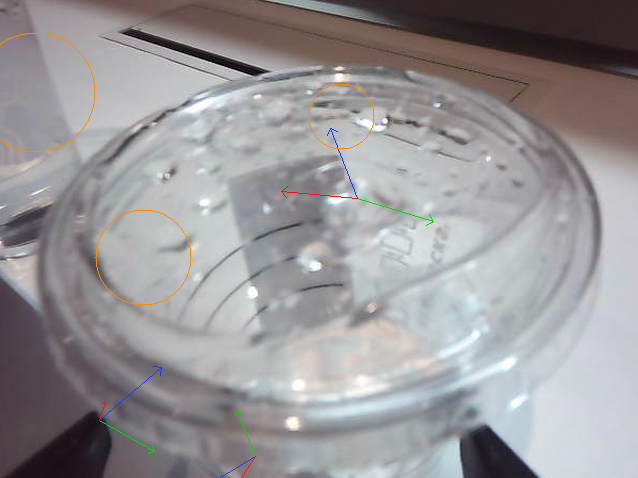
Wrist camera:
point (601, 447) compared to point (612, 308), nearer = point (601, 447)
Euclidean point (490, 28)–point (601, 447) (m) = 0.334
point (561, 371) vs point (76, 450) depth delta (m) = 0.088
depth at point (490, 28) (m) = 0.385
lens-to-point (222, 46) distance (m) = 0.435
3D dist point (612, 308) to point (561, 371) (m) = 0.040
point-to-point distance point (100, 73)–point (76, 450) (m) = 0.391
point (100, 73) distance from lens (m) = 0.406
